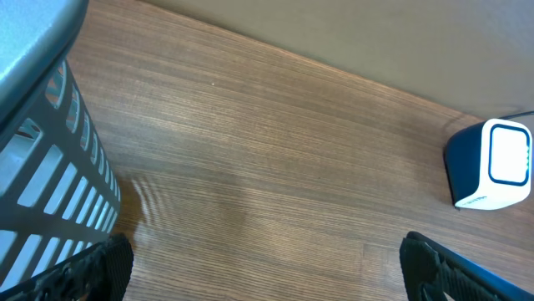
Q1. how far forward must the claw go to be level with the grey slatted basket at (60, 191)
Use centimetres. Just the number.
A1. 4.8

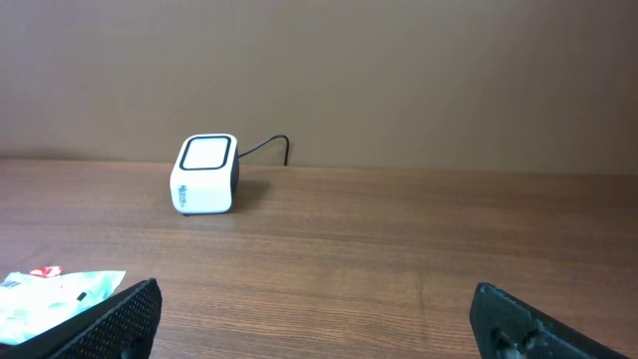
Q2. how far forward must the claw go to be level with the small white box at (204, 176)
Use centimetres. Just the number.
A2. 35.7

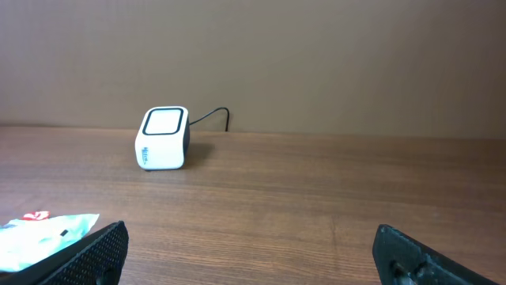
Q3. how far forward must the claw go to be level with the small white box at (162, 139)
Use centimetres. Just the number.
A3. 35.7

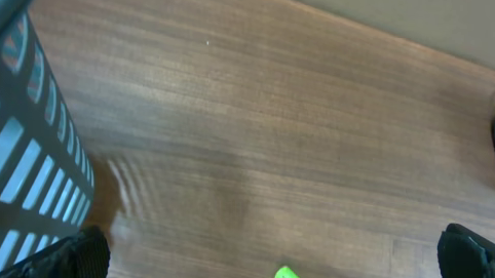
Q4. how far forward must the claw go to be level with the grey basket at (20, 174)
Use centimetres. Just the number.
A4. 5.5

